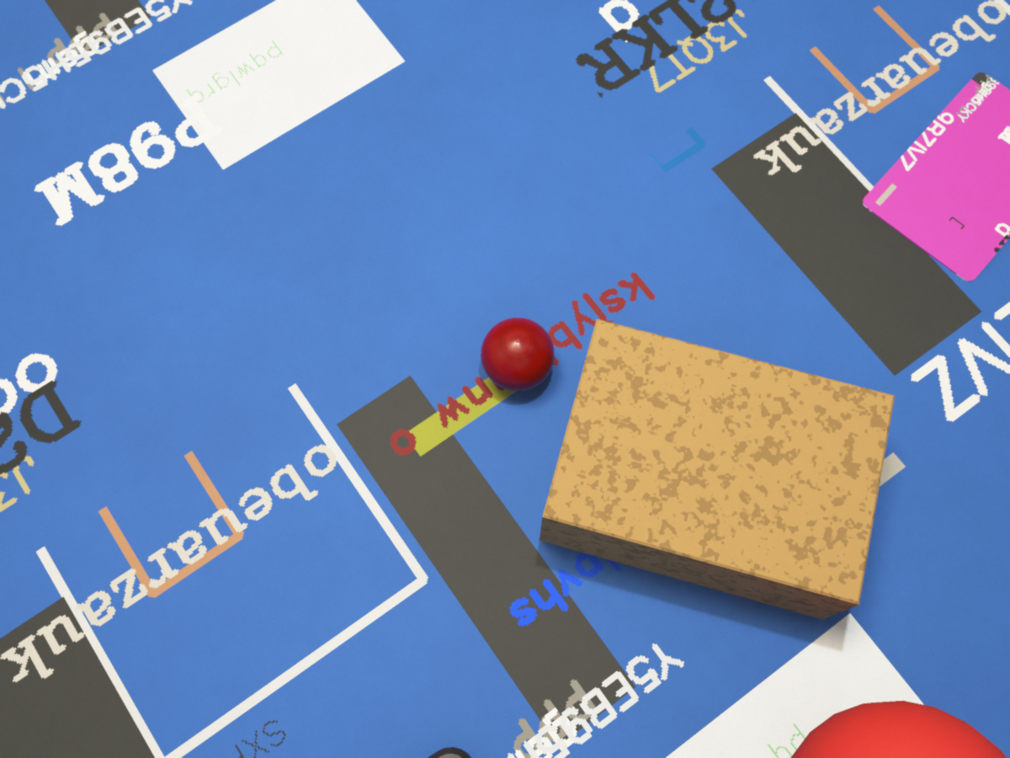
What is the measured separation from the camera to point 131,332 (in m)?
0.41

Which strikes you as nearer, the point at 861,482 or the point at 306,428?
the point at 861,482

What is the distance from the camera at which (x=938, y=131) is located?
1.447ft

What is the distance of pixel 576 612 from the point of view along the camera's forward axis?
37.9 cm

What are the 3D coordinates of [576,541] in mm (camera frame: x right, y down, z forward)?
(25, 57, 368)

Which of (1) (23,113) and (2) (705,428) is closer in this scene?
(2) (705,428)

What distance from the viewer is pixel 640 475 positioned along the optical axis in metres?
0.35

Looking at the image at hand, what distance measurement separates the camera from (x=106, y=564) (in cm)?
38.5

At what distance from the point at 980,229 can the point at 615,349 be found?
0.569ft

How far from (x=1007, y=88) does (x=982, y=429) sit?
0.15 m

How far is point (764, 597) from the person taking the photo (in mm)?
368

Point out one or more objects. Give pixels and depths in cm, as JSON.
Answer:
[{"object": "box", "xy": [720, 471], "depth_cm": 35.0}]

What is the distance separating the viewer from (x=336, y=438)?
400mm

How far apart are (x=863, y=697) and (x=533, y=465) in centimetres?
14.2

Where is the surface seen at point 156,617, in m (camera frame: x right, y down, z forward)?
(-0.125, 0.086, 0.379)

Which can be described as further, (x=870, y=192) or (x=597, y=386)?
(x=870, y=192)

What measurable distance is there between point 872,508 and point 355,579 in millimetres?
181

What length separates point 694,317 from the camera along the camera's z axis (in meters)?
0.41
